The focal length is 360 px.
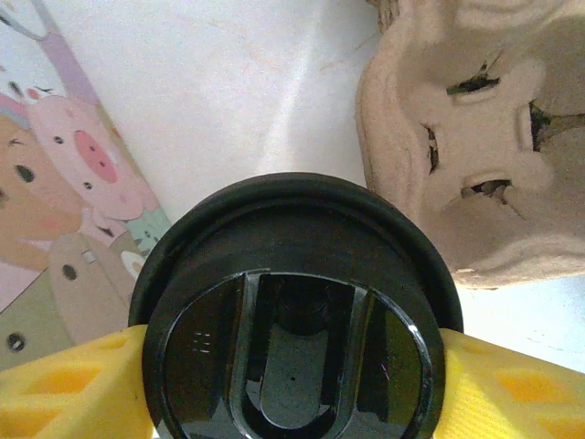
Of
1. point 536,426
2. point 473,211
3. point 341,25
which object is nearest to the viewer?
point 536,426

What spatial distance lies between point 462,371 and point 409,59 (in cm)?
10.0

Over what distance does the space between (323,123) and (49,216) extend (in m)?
0.14

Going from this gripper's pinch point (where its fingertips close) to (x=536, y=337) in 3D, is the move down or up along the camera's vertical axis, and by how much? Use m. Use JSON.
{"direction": "down", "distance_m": 0.035}

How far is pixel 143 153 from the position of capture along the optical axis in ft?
0.70

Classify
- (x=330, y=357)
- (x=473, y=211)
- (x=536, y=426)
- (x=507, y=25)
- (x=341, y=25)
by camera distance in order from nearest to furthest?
(x=536, y=426) < (x=330, y=357) < (x=507, y=25) < (x=473, y=211) < (x=341, y=25)

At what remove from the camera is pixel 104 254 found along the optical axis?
15.1cm

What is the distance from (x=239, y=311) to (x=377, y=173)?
7.4 centimetres

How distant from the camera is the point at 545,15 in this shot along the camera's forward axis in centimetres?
11.2

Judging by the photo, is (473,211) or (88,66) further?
(88,66)

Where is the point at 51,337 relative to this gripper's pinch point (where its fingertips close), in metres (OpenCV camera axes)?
(-0.076, 0.003, 0.017)

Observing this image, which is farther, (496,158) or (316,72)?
(316,72)

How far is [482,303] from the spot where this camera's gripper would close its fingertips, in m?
0.16

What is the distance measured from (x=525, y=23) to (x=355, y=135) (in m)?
0.10

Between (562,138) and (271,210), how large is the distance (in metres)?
0.13

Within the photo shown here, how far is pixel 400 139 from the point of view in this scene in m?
0.12

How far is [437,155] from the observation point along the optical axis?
0.16 meters

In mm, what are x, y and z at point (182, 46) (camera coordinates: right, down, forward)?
(-61, -97, 200)

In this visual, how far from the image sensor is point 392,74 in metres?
0.12

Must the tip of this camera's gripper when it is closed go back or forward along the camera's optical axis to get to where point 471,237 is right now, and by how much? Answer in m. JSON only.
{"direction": "forward", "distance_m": 0.047}

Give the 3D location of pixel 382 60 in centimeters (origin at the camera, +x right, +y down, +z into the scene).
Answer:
(3.0, -5.2, 11.7)

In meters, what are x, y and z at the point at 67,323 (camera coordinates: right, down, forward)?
(-0.074, 0.035, 0.118)

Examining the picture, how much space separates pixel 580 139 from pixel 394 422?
0.13 meters

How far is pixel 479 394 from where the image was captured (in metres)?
0.07

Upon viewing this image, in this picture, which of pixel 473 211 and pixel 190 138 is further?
pixel 190 138

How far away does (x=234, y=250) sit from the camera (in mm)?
72

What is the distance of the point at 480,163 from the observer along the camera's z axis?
158 mm
